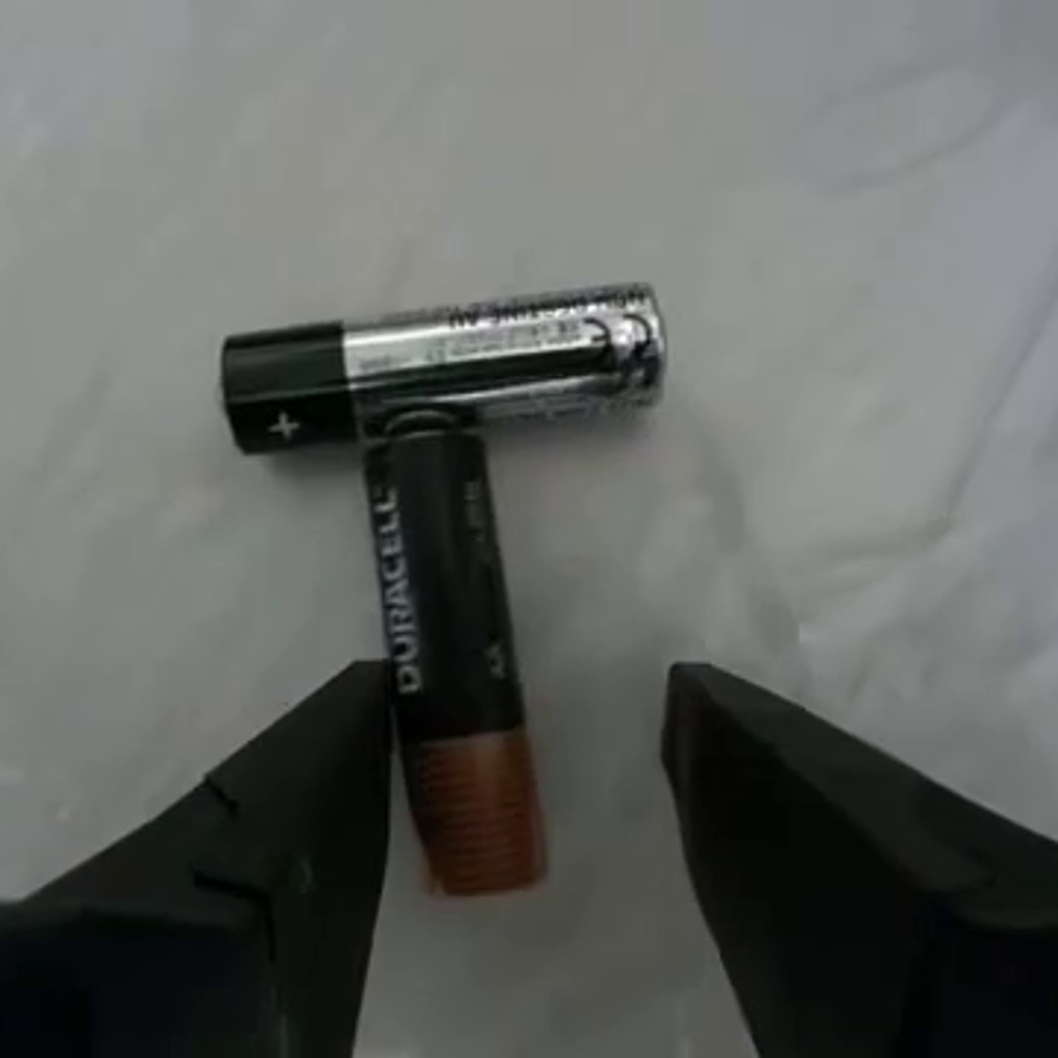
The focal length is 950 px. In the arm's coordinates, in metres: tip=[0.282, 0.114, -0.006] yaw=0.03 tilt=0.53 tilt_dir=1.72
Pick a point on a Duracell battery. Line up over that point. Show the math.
Duracell battery: at (471, 789)
Where the gripper would land: (523, 703)
Gap right in the picture ≈ -0.005 m
Gap up in the picture ≈ -0.009 m
Picture right, in the arm's axes = (cos(yaw), sin(yaw)) = (cos(0.03), sin(0.03)) = (1.000, 0.030)
Picture up, in the arm's axes = (-sin(yaw), cos(yaw)) = (-0.030, 1.000)
Move = gap right * picture right + gap up * picture up = -0.005 * (1.000, 0.030) + (-0.009) * (-0.030, 1.000) = (-0.005, -0.009) m
New position = tip + move = (0.282, 0.114) + (-0.005, -0.009) = (0.277, 0.105) m
Distance to move = sqrt((-0.005)^2 + (-0.009)^2) = 0.010 m
Lined up before the move (within 0.02 m)? 0.010 < 0.02, so yes
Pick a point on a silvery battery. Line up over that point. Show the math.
Silvery battery: at (551, 354)
Where the gripper would land: (523, 703)
Gap right in the picture ≈ 0.004 m
Gap up in the picture ≈ 0.037 m
Picture right, in the arm's axes = (cos(yaw), sin(yaw)) = (cos(0.03), sin(0.03)) = (1.000, 0.030)
Picture up, in the arm's axes = (-sin(yaw), cos(yaw)) = (-0.030, 1.000)
Move = gap right * picture right + gap up * picture up = 0.004 * (1.000, 0.030) + 0.037 * (-0.030, 1.000) = (0.003, 0.037) m
New position = tip + move = (0.282, 0.114) + (0.003, 0.037) = (0.285, 0.151) m
Distance to move = sqrt(0.003^2 + 0.037^2) = 0.037 m
Lined up before the move (within 0.02 m)? 0.037 >= 0.02, so no
